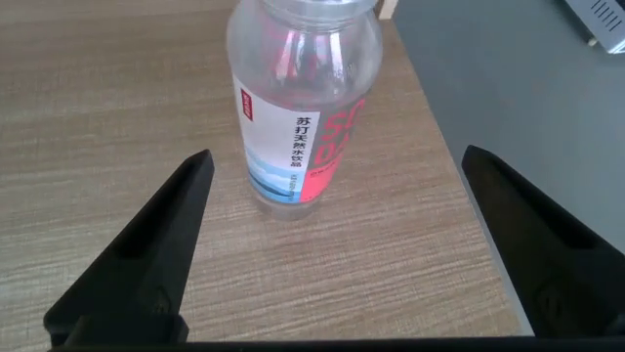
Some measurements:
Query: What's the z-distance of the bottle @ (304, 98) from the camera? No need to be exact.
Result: Estimated at 11 cm.
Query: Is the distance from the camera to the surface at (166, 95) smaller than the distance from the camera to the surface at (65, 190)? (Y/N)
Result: N
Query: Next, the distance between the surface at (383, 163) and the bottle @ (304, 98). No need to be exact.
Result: I get 16 cm.
